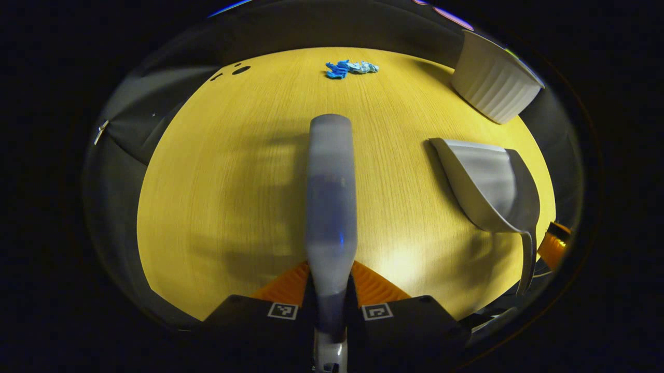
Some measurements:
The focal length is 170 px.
Operator: The broom @ column 331, row 207 to the point at column 370, row 297, how far? I need it in inches.
Robot: 2.9 inches.
Operator: From where this photo was taken, how far away is the point at column 395, row 189? I need it in inches.
Robot: 6.8 inches.
Operator: What's the spatial distance between the point at column 395, row 189 and the point at column 255, row 100? I need it in inches.
Robot: 10.6 inches.
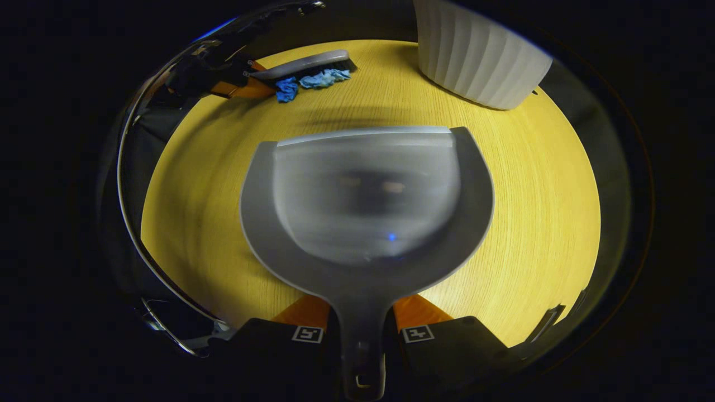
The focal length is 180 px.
Operator: The point at column 453, row 216 to the point at column 269, row 203, how far? I need it in inches.
Robot: 6.6 inches.
Operator: From where this photo was taken, how far away is the blue paper @ column 313, row 82? I need it in inches.
Robot: 7.1 inches.
Operator: What's the spatial distance between the blue paper @ column 313, row 82 and the empty pan @ column 362, row 201? I need it in inches.
Robot: 7.8 inches.
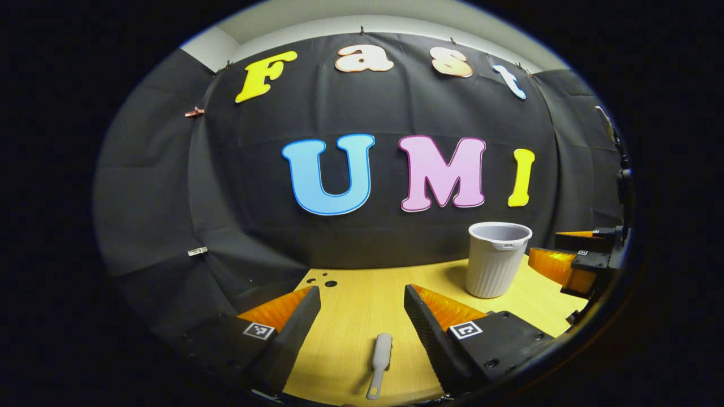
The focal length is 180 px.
Operator: The yellow wood-grain tabletop @ column 362, row 294 to the point at column 304, row 334, how far? I need it in inches.
Robot: 24.7 inches.
Operator: From where this photo was taken, how far away is the yellow wood-grain tabletop @ column 362, row 294? I need it in inches.
Robot: 25.5 inches.
Operator: What's the spatial distance between the point at column 344, row 174 and the point at column 429, row 187? I need it in inches.
Robot: 13.7 inches.
